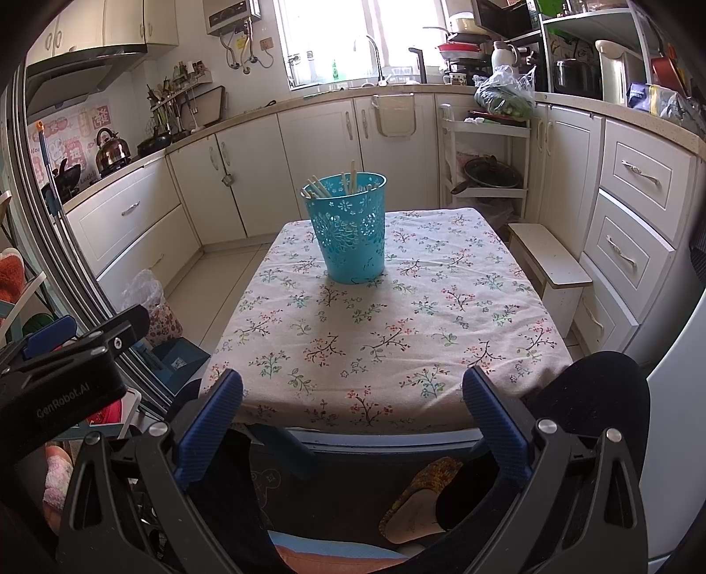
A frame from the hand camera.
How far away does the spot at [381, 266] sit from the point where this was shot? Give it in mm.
467

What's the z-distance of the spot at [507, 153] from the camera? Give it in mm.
1036

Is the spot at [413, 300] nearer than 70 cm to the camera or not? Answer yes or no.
Yes

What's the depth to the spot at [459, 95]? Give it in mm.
925

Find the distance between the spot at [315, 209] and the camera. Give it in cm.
37.9

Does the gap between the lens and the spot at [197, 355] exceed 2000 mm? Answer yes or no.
No

